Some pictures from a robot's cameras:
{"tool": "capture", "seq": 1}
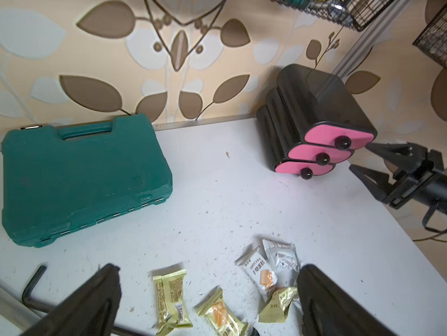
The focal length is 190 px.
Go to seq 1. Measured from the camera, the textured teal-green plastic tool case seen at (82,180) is 291 mm away.
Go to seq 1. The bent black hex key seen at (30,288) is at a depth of 242 mm.
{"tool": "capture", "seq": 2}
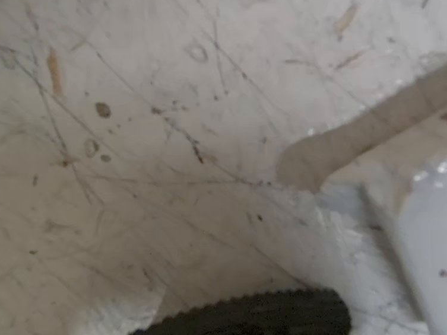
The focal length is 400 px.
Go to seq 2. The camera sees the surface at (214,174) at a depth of 91 mm.
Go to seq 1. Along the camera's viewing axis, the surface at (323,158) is 467 mm out.
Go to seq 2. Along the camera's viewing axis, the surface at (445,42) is 82 mm out.
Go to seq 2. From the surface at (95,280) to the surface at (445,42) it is 95 mm.
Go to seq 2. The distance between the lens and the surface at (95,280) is 101 mm.
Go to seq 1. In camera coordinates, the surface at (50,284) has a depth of 255 mm.
